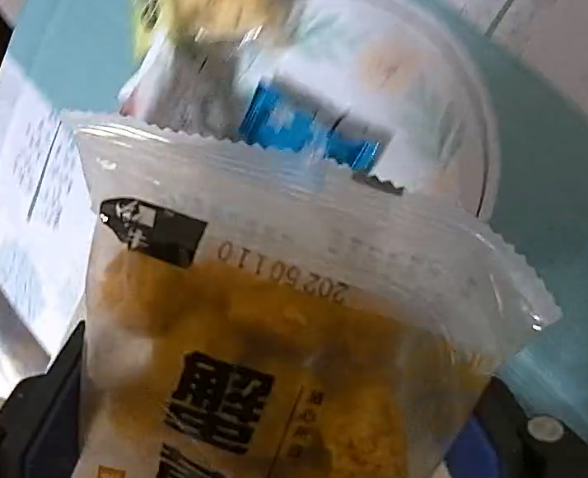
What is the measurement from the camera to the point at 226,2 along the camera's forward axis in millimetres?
250

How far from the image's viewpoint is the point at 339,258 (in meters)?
0.080

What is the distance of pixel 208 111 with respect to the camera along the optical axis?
283mm

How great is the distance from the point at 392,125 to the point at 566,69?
95 millimetres

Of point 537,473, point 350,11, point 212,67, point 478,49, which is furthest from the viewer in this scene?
point 212,67

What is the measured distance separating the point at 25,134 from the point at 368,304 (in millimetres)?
403

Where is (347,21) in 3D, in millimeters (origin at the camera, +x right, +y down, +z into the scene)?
(30, -115, 251)

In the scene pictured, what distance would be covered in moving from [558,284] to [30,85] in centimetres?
41.4

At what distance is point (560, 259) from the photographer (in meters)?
0.229

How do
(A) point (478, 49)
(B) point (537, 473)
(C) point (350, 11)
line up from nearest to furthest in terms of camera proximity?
(B) point (537, 473) → (A) point (478, 49) → (C) point (350, 11)

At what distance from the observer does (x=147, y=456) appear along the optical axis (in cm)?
8.9

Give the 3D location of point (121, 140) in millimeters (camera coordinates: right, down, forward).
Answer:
(-28, -16, 78)

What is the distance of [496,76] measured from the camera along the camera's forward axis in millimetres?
224

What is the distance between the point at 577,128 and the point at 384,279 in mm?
189

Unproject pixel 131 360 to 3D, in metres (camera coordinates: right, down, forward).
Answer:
(-0.028, 0.022, 0.084)

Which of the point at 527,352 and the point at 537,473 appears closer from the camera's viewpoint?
the point at 537,473

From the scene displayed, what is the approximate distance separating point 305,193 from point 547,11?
202 mm

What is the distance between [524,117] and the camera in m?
0.223

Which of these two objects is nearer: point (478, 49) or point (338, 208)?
point (338, 208)

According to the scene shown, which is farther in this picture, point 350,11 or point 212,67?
point 212,67

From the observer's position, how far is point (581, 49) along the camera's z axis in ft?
0.663

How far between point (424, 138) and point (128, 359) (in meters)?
0.202

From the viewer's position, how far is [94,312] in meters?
0.084
